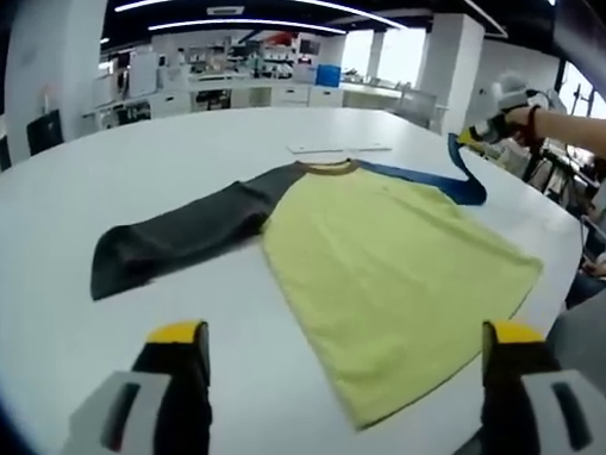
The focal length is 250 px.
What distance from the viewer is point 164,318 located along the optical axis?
207 millimetres

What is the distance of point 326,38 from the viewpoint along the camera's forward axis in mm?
5814

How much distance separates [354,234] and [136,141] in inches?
29.27

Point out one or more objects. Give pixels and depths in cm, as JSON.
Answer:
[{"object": "shirt", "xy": [380, 261], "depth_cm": 28.6}]

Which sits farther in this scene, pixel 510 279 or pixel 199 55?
pixel 199 55

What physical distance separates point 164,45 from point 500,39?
25.824 feet

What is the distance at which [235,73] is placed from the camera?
472.7cm

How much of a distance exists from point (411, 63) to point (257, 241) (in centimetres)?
602.0

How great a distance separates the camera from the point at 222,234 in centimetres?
29.4

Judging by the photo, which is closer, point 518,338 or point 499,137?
point 518,338

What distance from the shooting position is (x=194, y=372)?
70 millimetres

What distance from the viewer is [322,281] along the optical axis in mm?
258

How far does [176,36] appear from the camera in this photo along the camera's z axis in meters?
4.500

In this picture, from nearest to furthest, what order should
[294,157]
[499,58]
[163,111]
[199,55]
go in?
[294,157]
[163,111]
[499,58]
[199,55]

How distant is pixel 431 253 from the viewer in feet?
0.987

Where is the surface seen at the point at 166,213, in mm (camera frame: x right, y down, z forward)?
(-206, -18, 335)

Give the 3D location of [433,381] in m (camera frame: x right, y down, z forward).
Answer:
(0.105, 0.135, 0.164)

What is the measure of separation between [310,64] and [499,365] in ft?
10.620
